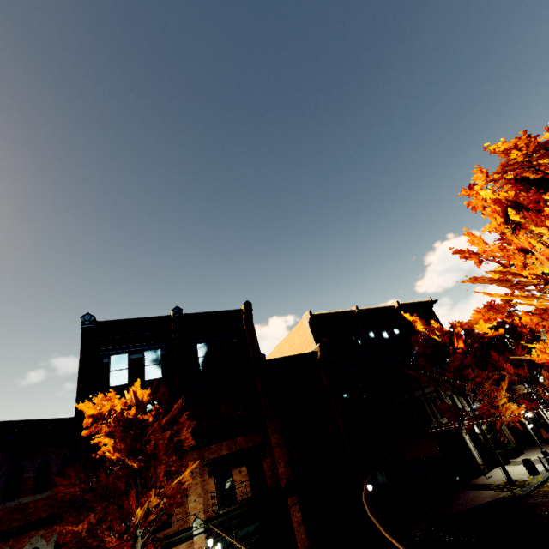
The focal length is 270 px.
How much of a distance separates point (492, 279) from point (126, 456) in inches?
567

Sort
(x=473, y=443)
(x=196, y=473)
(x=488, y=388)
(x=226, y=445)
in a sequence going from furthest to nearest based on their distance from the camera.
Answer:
(x=473, y=443) > (x=488, y=388) > (x=226, y=445) > (x=196, y=473)

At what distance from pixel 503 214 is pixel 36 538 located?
1912 cm

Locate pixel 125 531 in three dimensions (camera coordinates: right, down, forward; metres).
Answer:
(-6.10, 10.52, 11.24)

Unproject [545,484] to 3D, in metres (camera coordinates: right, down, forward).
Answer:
(16.04, 12.39, 16.22)

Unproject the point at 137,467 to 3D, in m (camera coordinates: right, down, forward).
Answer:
(-5.47, 7.70, 10.97)

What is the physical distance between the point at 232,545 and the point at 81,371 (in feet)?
38.4

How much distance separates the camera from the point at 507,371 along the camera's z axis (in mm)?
24422

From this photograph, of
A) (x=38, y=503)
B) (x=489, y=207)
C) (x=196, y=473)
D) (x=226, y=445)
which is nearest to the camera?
(x=489, y=207)

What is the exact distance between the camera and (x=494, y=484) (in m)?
18.1

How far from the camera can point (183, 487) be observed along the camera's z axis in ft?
39.8

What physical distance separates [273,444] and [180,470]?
599 cm

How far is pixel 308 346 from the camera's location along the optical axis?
2314cm

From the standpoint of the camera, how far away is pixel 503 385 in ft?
63.8

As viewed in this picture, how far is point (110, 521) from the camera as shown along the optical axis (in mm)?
10398

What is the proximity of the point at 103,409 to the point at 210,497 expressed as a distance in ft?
26.6

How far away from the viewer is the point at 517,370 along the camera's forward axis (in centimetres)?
2300

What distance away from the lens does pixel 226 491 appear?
14.6 m

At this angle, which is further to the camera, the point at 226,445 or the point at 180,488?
the point at 226,445

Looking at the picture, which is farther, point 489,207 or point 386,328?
point 386,328

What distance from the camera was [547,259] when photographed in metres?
6.98

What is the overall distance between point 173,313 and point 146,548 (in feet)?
36.7

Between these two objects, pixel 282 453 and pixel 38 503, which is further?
pixel 282 453
